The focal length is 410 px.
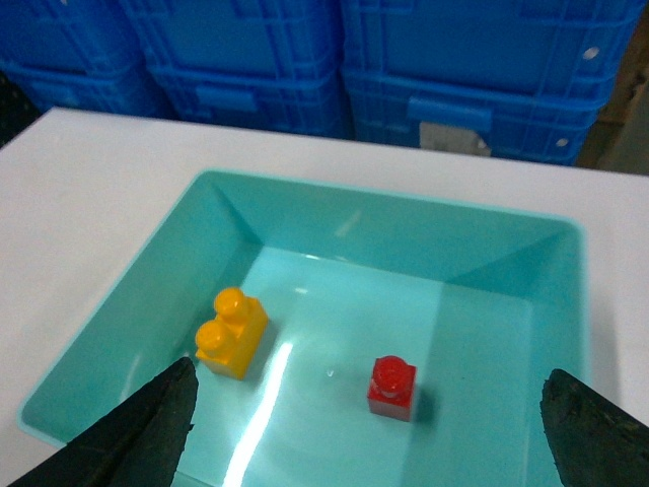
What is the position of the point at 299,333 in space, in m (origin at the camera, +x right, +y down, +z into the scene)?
(-0.027, 0.070, 0.377)

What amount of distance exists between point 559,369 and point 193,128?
60.7cm

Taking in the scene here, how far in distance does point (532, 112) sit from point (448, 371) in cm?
31.8

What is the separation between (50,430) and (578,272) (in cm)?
36.2

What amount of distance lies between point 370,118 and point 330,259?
0.871 ft

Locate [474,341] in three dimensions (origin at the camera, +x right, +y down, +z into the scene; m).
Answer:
(0.123, 0.072, 0.348)

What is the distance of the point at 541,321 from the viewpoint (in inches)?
12.75

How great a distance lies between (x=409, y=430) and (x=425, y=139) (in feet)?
1.290

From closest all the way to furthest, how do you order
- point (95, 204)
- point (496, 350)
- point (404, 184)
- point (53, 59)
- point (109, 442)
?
point (109, 442) < point (496, 350) < point (404, 184) < point (95, 204) < point (53, 59)

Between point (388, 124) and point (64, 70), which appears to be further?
point (64, 70)

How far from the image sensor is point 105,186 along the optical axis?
564 mm

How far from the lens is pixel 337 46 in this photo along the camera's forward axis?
20.85 inches

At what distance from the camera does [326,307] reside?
38.9 centimetres

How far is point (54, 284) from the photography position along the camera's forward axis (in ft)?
1.554

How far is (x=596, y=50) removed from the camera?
39.7cm

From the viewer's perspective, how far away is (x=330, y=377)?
1.148ft

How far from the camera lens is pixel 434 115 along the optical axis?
0.514 m

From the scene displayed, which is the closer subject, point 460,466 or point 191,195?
point 460,466

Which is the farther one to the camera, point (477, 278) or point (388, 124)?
point (388, 124)

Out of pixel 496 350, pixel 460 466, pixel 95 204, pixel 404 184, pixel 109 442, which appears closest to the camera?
pixel 109 442

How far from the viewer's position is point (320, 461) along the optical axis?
1.028 ft

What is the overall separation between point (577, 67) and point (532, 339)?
0.941 ft

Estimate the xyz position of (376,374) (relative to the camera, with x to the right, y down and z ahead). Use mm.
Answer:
(33, 83, 289)
